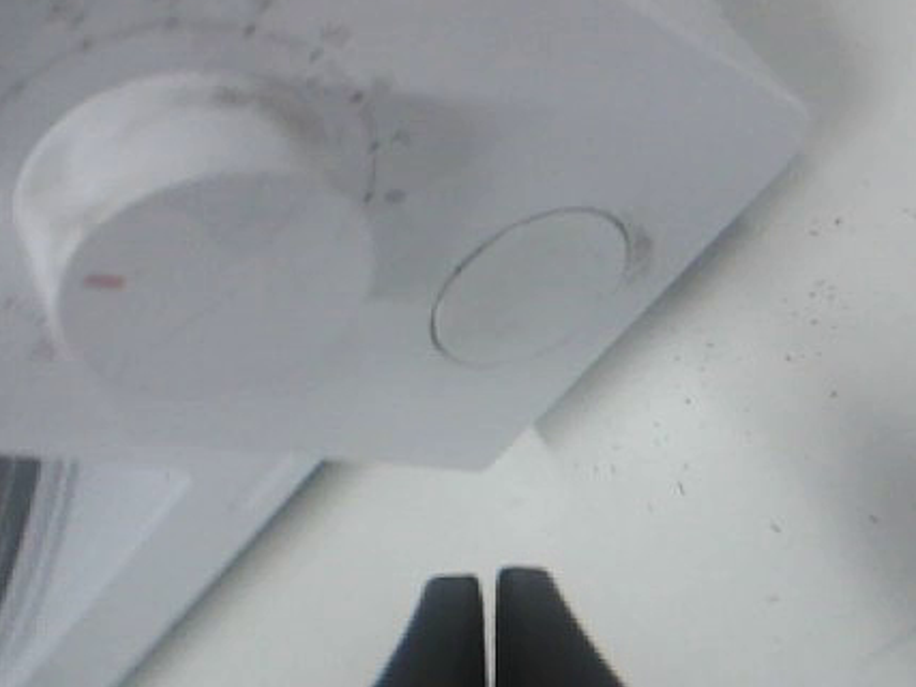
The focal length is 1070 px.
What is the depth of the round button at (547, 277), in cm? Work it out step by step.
Physical span: about 3.2 cm
Edges: (438, 348), (622, 230)
Apparent span = sqrt((622 - 438)^2 + (348 - 230)^2) = 219 px
Depth = focal length * physical span / apparent span = 1070 * 3.2 / 219 = 15.6 cm
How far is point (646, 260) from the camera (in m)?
0.164
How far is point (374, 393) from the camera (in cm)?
16.3
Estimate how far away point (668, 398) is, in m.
0.201
